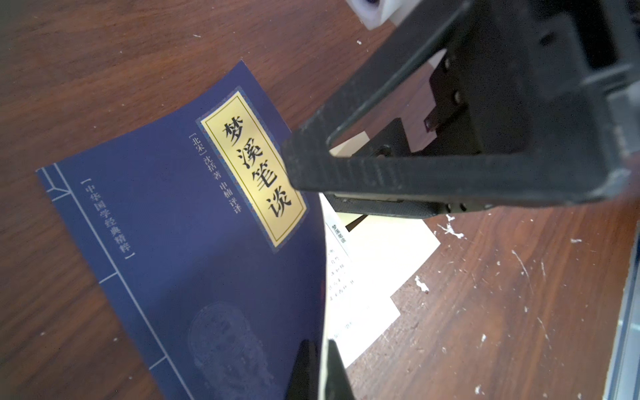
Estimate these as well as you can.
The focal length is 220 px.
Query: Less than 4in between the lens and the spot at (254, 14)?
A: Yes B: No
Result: B
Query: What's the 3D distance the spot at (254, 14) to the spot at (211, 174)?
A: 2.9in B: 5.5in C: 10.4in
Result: B
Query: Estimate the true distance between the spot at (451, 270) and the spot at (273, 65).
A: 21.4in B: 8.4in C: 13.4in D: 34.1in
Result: B
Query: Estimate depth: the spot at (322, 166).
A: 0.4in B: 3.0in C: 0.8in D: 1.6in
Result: B
